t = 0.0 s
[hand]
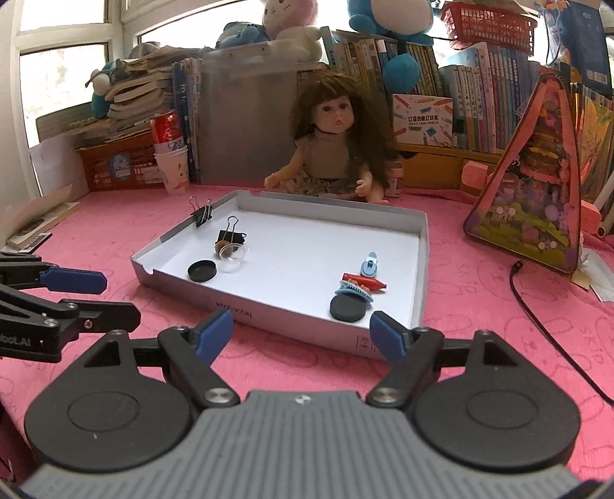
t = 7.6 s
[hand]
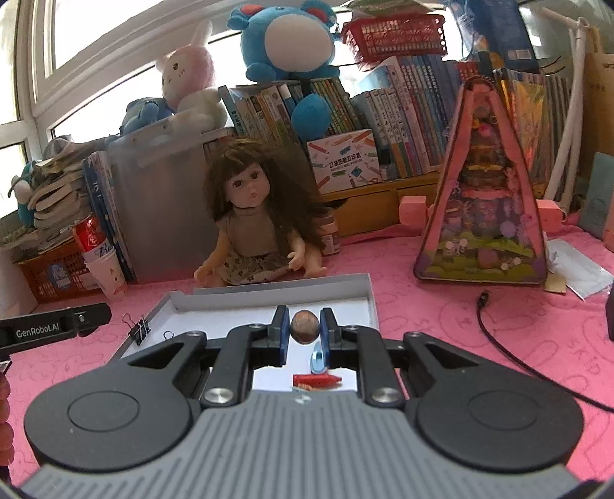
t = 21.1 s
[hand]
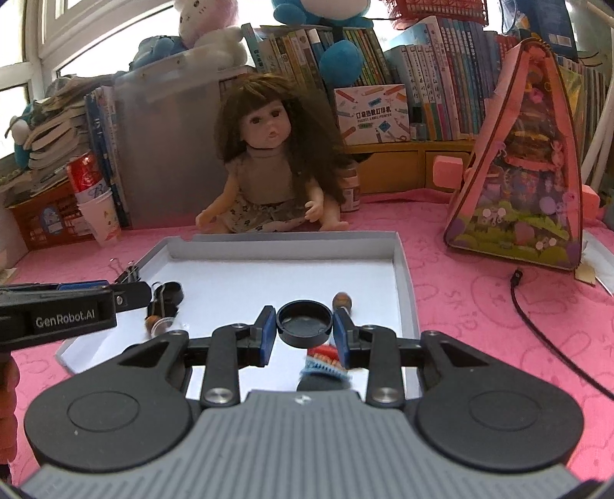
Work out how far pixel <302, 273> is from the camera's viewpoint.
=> 30.7 cm
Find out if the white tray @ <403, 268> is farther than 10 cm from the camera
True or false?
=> true
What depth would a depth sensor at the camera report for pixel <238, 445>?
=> 4.1 cm
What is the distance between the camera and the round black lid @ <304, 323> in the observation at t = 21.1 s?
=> 15.3 cm
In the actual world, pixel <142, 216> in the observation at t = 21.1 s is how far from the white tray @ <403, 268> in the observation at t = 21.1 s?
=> 47.4 cm
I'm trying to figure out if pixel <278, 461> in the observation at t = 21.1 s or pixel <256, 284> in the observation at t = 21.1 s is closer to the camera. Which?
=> pixel <278, 461> in the observation at t = 21.1 s
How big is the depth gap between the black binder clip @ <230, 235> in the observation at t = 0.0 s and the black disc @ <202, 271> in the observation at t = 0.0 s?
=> 4.8 cm
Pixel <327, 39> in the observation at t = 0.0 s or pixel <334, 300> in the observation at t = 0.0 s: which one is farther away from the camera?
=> pixel <327, 39> in the observation at t = 0.0 s
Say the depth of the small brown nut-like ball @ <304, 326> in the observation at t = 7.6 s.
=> 12.7 cm
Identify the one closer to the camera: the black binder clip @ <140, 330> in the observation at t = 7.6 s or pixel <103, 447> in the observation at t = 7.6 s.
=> pixel <103, 447> in the observation at t = 7.6 s
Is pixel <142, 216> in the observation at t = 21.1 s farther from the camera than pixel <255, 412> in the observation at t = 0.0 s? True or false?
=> true
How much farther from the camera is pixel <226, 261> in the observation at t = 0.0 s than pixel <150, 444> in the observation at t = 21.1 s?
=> 29.8 cm
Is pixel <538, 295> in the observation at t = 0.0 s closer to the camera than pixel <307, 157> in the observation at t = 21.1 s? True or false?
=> true
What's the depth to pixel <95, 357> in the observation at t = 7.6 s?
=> 32.7 cm
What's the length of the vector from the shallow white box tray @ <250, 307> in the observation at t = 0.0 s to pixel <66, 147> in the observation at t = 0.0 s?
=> 83.2 cm
